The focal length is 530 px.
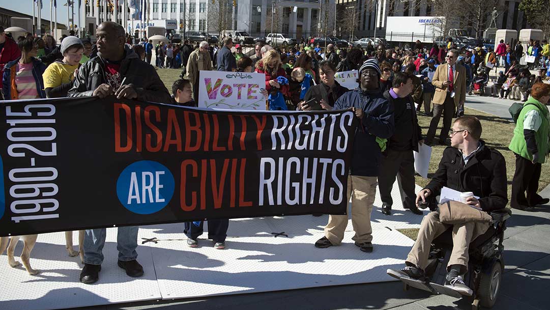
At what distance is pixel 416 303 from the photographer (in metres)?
4.71

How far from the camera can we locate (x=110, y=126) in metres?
4.37

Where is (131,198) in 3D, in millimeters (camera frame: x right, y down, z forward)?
(-1236, 376, 4534)

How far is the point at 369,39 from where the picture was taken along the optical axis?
38.4 metres

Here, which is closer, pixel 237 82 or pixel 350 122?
pixel 350 122

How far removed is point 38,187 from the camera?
13.8 feet

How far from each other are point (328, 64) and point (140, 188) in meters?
3.32

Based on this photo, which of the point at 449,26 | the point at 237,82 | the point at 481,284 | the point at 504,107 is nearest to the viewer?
the point at 481,284

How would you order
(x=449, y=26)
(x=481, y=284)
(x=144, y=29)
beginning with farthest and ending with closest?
(x=144, y=29)
(x=449, y=26)
(x=481, y=284)

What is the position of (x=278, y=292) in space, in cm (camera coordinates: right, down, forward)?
(3, 126, 483)

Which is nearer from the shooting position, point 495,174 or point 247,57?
point 495,174

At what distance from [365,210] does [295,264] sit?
970 millimetres

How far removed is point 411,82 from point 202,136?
327cm

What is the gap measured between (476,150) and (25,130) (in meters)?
3.86

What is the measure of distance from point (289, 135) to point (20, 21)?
44590 millimetres

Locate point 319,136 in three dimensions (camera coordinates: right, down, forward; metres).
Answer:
(0.43, -0.18, 5.05)

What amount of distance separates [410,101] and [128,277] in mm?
4309

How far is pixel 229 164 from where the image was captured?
4800mm

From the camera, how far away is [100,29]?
15.5 feet

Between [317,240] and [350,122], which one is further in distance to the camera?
[317,240]

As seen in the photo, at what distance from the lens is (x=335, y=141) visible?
202 inches

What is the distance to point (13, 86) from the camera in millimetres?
7218

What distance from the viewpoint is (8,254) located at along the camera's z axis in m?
4.94
